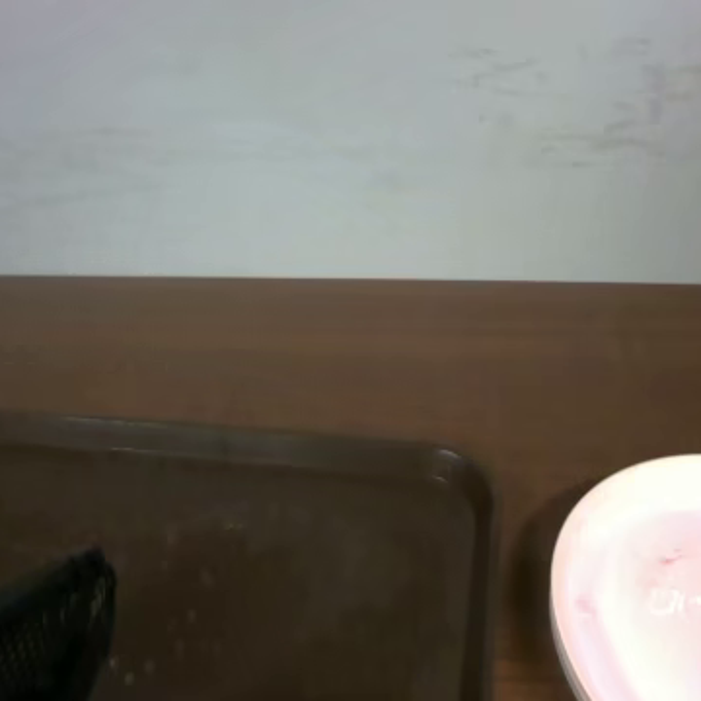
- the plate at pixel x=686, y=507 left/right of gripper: Right.
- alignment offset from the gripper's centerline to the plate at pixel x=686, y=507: Right: 0.14 metres, down: 0.14 metres.
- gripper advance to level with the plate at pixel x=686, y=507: 0.19 metres.
